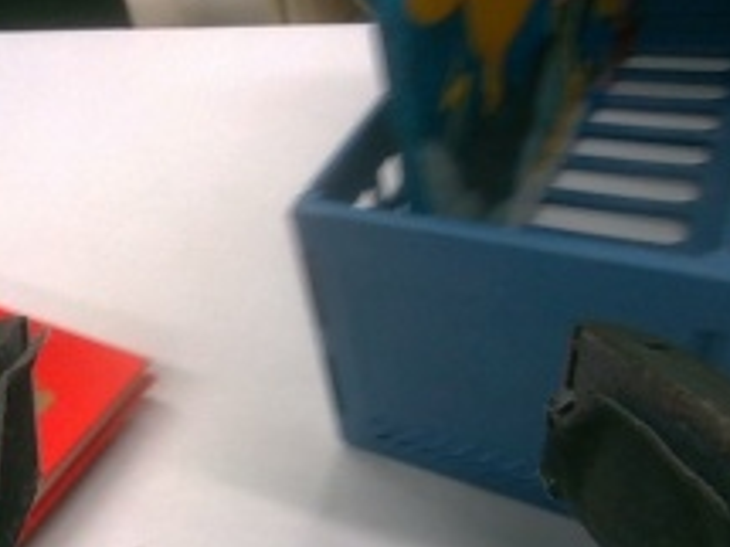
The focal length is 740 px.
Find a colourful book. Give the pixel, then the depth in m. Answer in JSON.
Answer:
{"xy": [500, 39], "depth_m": 0.224}

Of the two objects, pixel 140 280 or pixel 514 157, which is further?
pixel 140 280

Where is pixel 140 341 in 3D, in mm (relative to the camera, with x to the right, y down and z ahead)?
(-85, 26, 270)

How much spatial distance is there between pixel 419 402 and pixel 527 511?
4.3 centimetres

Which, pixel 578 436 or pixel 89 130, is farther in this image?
pixel 89 130

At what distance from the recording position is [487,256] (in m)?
0.155

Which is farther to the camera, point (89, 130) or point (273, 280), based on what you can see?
point (89, 130)

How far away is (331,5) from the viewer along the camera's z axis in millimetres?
1932

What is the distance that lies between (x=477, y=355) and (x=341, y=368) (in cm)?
4.0

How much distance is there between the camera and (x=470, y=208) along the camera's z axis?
23.1 cm

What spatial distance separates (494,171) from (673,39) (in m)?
0.183

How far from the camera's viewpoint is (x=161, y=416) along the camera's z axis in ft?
0.792

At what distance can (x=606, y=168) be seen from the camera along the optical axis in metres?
0.311

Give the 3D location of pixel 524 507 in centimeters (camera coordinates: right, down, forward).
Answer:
(4.2, 6.3, 20.6)

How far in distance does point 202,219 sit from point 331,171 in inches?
6.28

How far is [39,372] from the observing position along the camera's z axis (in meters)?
0.237

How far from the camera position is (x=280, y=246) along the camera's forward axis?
0.996 feet

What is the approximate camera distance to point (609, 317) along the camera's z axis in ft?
0.505
